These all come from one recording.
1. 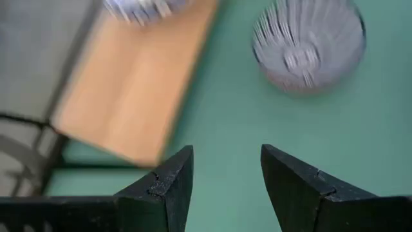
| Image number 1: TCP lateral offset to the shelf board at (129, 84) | Left 127 mm. |
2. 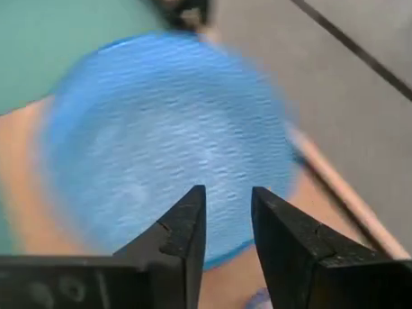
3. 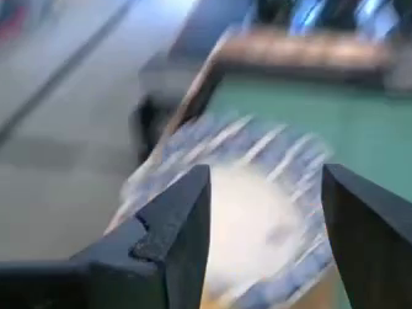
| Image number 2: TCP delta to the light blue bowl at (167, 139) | Left 29 mm, up 7 mm, forward 49 mm. |
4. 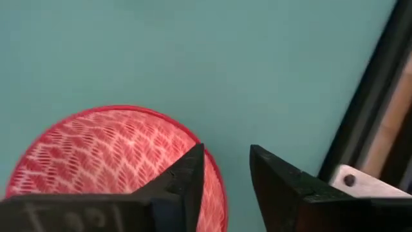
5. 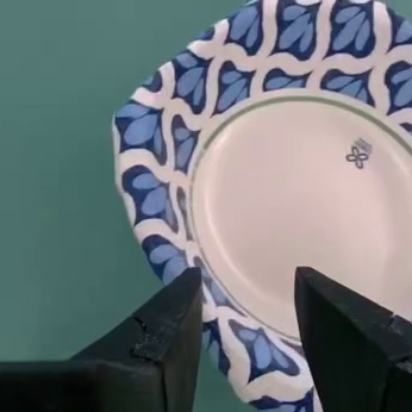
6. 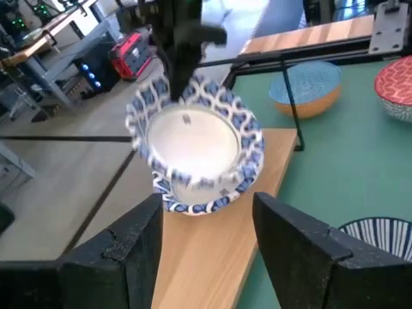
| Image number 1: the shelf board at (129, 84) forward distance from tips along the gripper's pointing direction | 212 mm. |
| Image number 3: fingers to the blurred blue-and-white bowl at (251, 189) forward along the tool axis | 224 mm. |
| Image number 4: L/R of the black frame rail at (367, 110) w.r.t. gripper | Right. |
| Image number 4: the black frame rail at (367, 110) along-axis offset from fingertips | 84 mm. |
